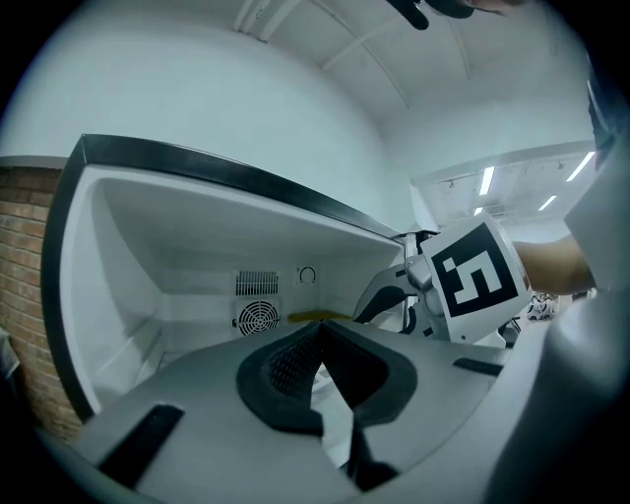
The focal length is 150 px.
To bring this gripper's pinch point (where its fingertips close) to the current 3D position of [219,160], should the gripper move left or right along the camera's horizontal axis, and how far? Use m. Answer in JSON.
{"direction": "left", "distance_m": 0.071}

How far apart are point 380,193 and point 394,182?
346 millimetres

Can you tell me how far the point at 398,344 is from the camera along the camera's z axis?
2.60 inches

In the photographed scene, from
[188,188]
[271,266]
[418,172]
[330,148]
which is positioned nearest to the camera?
[188,188]

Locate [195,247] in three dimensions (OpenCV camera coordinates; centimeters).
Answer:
(-19.6, -0.2, 20.2)

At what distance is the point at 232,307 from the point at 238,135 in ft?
2.15

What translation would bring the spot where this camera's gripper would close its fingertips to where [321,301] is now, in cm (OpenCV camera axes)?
(0.5, 8.6, 26.9)

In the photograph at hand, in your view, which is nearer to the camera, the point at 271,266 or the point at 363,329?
the point at 363,329

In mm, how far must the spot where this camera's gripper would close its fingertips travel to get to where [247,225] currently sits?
106

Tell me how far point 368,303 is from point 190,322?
0.29 meters

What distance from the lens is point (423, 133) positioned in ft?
4.23

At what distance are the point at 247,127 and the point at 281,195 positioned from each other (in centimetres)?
69.9

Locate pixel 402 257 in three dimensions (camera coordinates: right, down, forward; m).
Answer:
(0.160, 0.016, 0.256)

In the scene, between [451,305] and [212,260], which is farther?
[212,260]

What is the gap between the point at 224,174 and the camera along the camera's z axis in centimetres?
8.1

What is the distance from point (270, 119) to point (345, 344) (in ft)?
2.98

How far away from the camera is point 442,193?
2993 mm

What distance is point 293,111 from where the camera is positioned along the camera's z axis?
2.282ft

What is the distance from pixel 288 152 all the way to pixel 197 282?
0.70 metres

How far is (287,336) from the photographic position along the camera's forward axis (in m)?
0.08

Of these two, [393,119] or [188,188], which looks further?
[393,119]

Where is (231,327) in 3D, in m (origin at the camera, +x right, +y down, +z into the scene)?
(-0.160, 0.148, 0.239)

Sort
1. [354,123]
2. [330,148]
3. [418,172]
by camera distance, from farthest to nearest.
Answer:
[418,172] > [354,123] > [330,148]

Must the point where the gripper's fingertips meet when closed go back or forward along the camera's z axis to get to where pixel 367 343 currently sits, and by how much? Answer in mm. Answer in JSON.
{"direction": "back", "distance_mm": 39}

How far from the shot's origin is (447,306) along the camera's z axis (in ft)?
0.29

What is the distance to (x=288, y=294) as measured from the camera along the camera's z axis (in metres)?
0.33

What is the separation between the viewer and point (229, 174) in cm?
8.3
